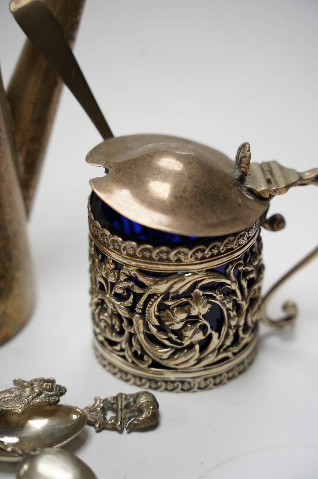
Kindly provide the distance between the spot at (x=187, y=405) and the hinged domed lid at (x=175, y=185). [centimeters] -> 7.9 cm
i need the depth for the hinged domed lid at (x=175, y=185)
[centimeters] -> 25.9 cm
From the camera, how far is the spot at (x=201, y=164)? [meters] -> 0.266 m
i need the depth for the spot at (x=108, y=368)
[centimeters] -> 29.7 cm
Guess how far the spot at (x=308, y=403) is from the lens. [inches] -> 11.2 in
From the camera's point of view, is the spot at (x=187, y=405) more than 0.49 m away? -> No
